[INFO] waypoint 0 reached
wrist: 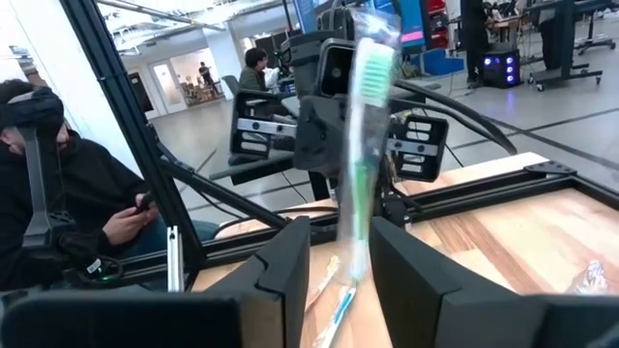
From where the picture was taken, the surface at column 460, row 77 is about 5339 mm away.
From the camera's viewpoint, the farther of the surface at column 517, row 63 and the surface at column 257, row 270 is the surface at column 517, row 63.
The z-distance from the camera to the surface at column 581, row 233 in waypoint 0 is 465 mm.
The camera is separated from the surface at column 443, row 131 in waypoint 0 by 273 mm.
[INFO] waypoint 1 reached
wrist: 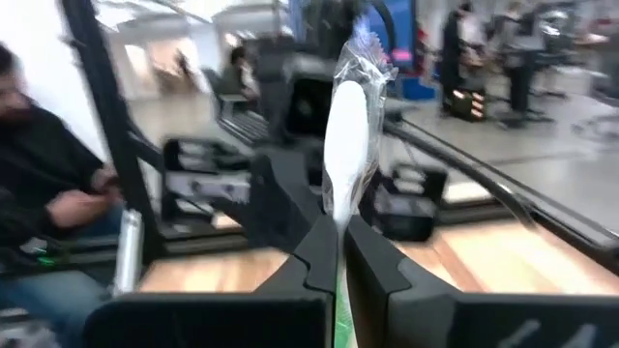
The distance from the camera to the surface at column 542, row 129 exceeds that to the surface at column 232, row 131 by 2830 mm.
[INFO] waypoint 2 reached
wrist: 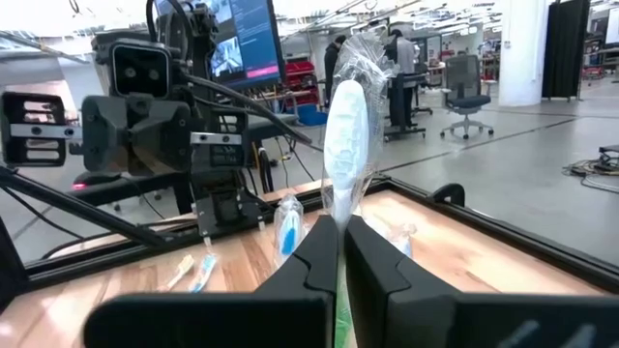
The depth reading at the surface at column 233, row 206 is 618 mm.
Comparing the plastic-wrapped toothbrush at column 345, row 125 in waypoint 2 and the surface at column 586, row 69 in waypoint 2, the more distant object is the surface at column 586, row 69 in waypoint 2.
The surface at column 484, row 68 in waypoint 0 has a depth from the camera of 4587 mm.
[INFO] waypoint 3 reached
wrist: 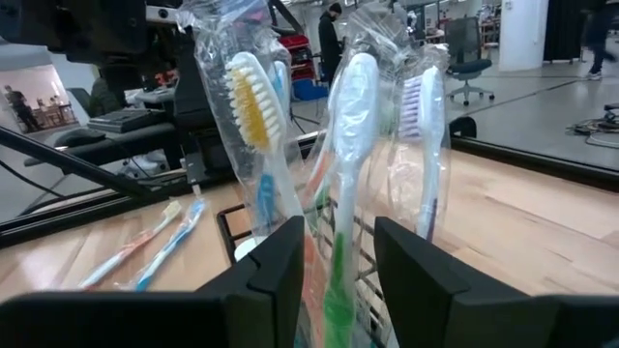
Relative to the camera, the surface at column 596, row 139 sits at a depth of 2575 mm.
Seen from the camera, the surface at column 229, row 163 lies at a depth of 569 mm.
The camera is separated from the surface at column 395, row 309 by 82 mm.
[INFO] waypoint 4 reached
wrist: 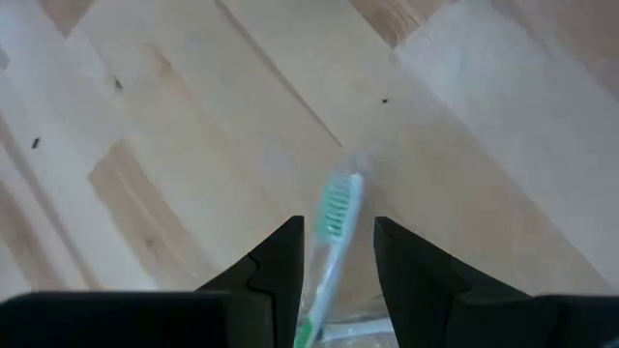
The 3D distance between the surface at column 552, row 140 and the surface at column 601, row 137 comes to 15 mm.
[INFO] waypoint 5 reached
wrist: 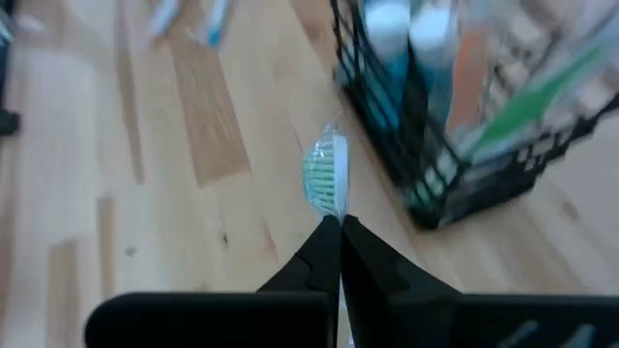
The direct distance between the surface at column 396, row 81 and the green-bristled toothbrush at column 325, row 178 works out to 107 mm.
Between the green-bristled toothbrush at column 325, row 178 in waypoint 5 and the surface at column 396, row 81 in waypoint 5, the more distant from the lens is the surface at column 396, row 81 in waypoint 5.
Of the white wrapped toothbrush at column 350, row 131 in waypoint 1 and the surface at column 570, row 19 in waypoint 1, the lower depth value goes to the white wrapped toothbrush at column 350, row 131 in waypoint 1.
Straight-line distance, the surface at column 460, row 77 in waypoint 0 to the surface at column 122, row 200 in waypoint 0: 5592 mm.
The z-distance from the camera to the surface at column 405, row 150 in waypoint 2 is 4214 mm.
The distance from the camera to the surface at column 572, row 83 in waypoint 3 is 4297 mm.
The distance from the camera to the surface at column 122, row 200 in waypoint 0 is 1192 mm.
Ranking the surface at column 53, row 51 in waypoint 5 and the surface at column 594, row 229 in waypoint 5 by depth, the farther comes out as the surface at column 53, row 51 in waypoint 5.
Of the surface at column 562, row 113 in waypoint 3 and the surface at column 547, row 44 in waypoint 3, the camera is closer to the surface at column 562, row 113 in waypoint 3.
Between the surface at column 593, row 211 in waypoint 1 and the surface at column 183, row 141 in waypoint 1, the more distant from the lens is the surface at column 593, row 211 in waypoint 1.
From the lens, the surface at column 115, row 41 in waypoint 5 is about 343 mm away.
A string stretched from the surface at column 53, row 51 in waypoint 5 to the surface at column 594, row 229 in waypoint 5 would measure 527 mm.
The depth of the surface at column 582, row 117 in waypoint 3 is 3068 mm.
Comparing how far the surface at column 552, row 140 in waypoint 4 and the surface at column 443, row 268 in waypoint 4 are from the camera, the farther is the surface at column 552, row 140 in waypoint 4.
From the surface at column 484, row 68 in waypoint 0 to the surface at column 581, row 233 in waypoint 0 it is 4953 mm.
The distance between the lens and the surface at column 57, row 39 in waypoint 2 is 4318 mm.
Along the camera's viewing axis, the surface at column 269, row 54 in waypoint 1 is 251 mm out.
